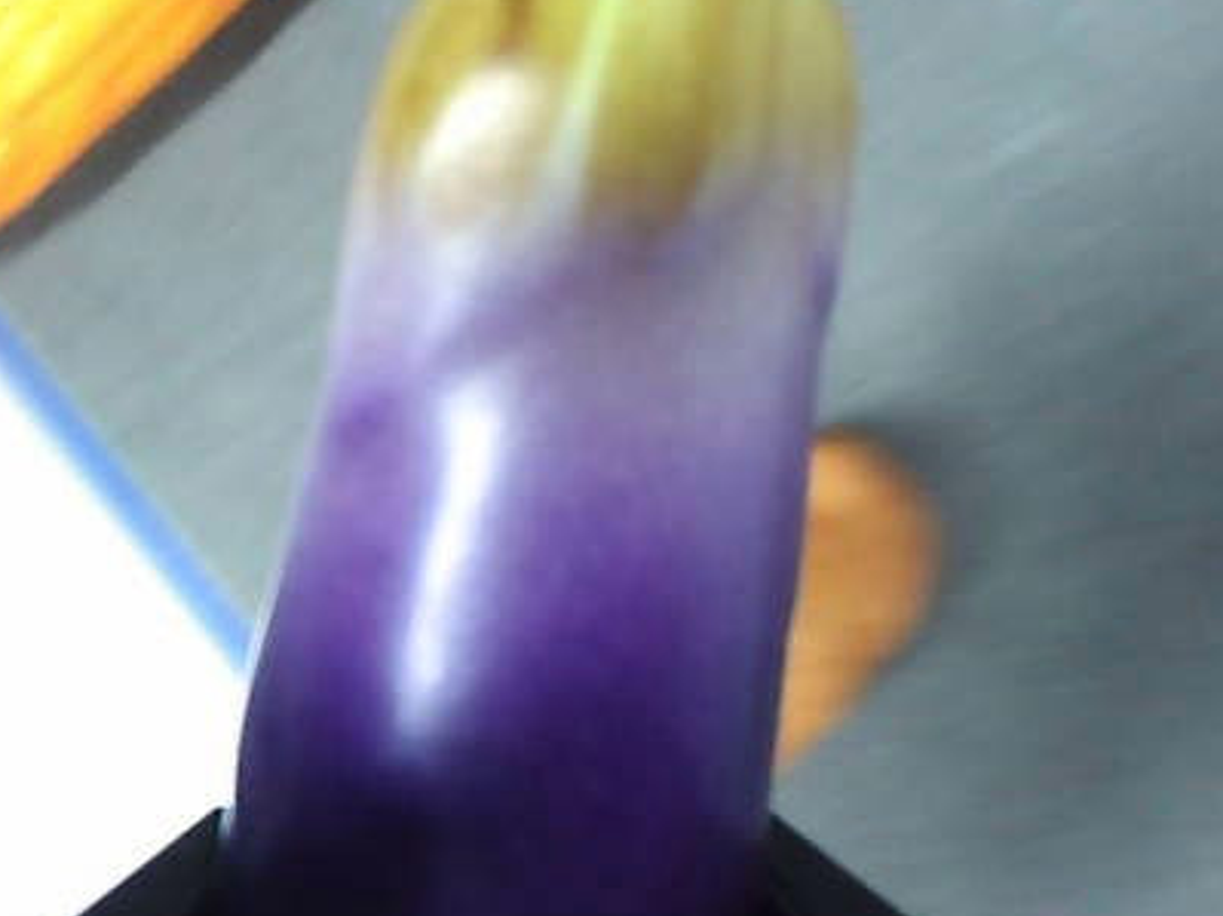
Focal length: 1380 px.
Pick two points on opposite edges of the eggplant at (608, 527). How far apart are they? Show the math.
Physical span ~ 3.4 cm
Endpoints: (298, 499), (802, 546)
Apparent span = sqrt((802 - 298)**2 + (546 - 499)**2) = 506 px
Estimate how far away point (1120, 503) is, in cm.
32.3
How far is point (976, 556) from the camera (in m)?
0.33
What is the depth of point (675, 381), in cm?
8.5
